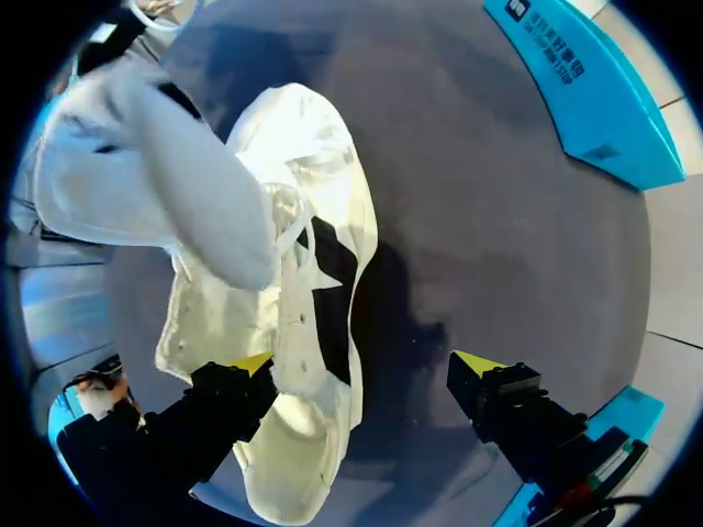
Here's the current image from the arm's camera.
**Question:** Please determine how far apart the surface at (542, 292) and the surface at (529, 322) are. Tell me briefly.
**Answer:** distance from the surface at (542, 292) to the surface at (529, 322) is roughly 32mm

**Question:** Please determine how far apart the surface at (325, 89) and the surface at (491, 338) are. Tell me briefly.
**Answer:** distance from the surface at (325, 89) to the surface at (491, 338) is roughly 281mm

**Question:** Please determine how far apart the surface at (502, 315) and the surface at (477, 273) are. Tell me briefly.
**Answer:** distance from the surface at (502, 315) to the surface at (477, 273) is roughly 48mm

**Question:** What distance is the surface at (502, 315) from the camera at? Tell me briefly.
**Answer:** In this image, the depth of the surface at (502, 315) is roughly 179mm.

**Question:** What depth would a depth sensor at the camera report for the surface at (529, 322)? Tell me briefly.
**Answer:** In this image, the depth of the surface at (529, 322) is roughly 180mm.

